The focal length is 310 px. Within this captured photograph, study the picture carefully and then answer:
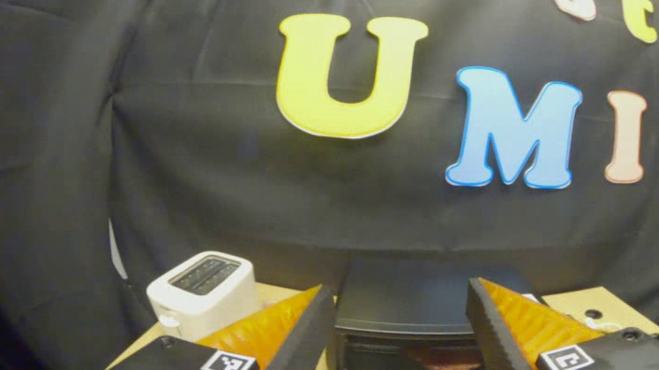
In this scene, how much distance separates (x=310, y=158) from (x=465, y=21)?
539 mm

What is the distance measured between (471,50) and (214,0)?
2.375 ft

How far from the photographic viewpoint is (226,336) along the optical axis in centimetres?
9.9

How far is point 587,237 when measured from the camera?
1.997 feet

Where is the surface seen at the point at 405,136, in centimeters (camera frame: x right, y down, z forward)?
(16.8, -12.2, 64.5)

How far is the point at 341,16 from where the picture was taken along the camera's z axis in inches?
24.42

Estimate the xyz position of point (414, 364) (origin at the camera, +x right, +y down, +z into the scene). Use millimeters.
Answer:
(130, 382, 443)

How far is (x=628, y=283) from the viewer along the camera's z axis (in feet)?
1.942

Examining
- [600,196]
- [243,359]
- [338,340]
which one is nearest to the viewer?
[243,359]

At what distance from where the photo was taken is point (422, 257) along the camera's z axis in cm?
69.0

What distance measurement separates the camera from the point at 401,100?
2.052 feet

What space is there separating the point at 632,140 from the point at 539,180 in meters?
0.387

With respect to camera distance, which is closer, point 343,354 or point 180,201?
point 343,354

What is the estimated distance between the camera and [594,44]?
1.636 feet

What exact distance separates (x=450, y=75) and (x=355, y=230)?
1.545ft

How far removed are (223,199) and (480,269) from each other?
62.0cm

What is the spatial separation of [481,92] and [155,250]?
1.040 m

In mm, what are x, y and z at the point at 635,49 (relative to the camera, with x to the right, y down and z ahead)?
(929, -464, 458)

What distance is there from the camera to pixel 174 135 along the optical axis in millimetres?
716

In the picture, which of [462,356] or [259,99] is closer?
[462,356]

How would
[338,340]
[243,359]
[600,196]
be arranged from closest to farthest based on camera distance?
[243,359] < [338,340] < [600,196]

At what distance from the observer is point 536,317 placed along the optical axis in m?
0.088

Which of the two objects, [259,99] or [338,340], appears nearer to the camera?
[338,340]
